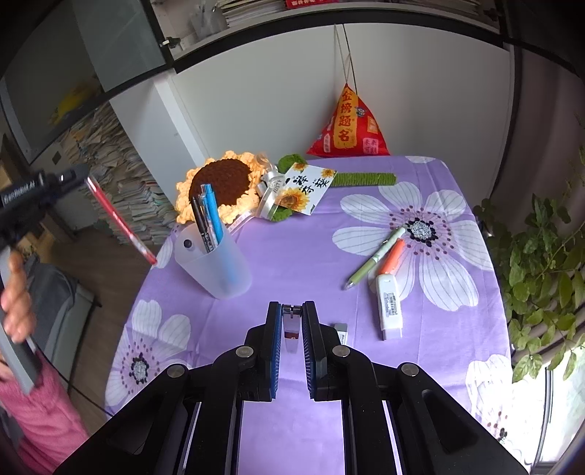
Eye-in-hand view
(1) Tell me how far into the scene the red pyramid pouch at (347, 128) sits, measured from the camera. Report lengths in mm. Roughly is fine.
Solution: 459 millimeters
(2) Check if the translucent pen cup at (215, 261) is closer to camera than the purple floral tablecloth at (293, 256).
Solution: yes
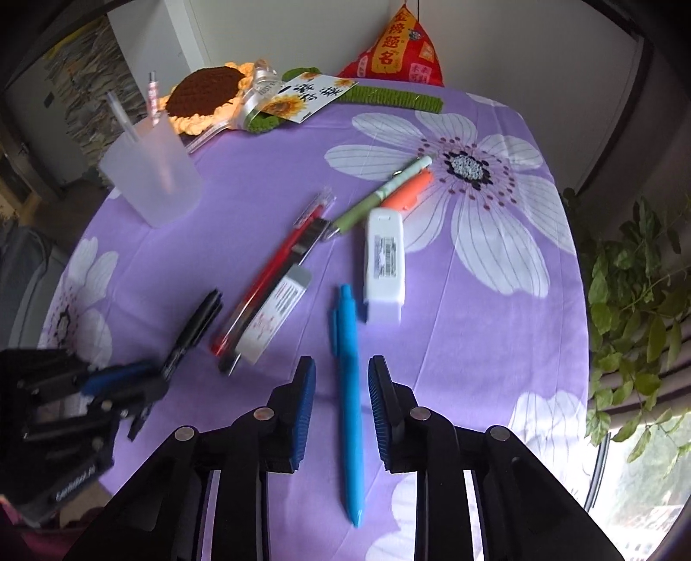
(3) Tell me how far into the scene the blue pen at (348, 367) sits, measured from the camera. Report lengths in mm. Roughly is fine.
Solution: 142 millimeters
(4) Check if pixel (546, 423) is closer to camera than pixel (508, 288).
Solution: yes
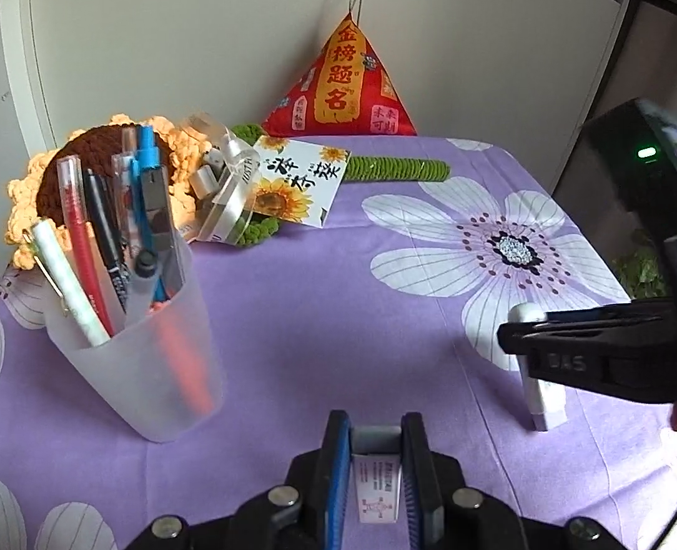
(5) Tell me how far into the scene the printed sleeve at (375, 488) sits, measured from the camera. Report lengths in mm. Roughly is fine.
Solution: 114 millimeters
(6) Check if pixel (325, 91) is closer to camera than pixel (188, 480).
Solution: no
